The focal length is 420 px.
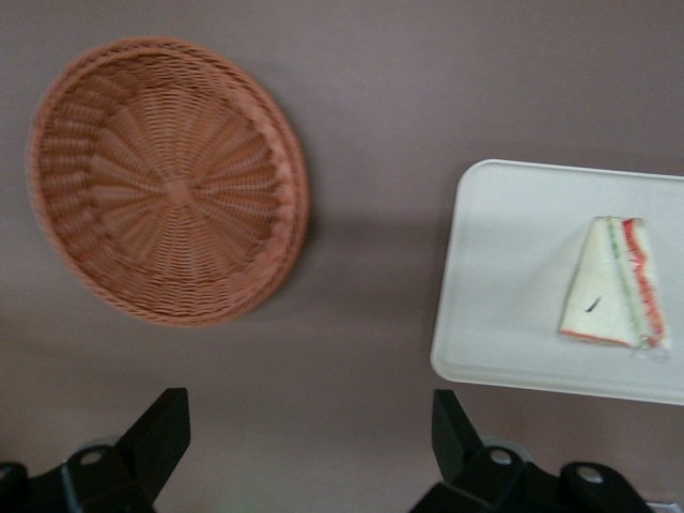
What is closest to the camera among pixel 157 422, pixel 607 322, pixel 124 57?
pixel 157 422

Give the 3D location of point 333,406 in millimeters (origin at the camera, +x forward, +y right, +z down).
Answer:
(540, -14, 189)

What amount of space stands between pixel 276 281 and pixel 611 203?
37.0cm

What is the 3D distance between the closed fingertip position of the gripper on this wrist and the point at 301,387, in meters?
0.390

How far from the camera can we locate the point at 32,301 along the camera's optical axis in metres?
0.528

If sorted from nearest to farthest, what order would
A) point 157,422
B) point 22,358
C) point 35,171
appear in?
point 157,422
point 35,171
point 22,358

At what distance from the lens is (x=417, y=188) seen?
45.5 cm

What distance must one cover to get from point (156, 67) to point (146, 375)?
37.8 cm

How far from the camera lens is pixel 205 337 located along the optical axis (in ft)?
1.721

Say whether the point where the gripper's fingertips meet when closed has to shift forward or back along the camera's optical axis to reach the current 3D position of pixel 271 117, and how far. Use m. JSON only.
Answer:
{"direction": "forward", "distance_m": 0.230}

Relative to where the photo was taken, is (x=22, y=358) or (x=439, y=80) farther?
(x=22, y=358)

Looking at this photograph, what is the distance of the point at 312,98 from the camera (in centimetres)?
43.6

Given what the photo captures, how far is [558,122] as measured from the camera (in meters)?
0.427

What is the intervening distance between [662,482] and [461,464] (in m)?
0.613

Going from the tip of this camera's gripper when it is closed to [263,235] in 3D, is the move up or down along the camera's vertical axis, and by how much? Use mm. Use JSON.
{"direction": "up", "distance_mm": 82}

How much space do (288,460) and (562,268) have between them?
432mm

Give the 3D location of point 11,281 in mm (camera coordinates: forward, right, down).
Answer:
(522, -423, 25)

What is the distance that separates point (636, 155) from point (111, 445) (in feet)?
1.685

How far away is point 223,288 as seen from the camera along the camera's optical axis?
478mm

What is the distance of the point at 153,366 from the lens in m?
0.542

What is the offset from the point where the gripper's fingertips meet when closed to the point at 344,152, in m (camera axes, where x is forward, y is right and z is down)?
(0.286, 0.012, -0.171)

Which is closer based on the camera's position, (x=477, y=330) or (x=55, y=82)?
(x=55, y=82)

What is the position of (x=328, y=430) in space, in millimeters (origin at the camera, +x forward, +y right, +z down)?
(551, -22, 224)

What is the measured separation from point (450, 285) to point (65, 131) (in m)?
0.447

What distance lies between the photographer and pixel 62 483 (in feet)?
0.320

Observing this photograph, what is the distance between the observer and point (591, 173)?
0.437 metres

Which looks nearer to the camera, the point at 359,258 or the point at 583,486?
the point at 583,486
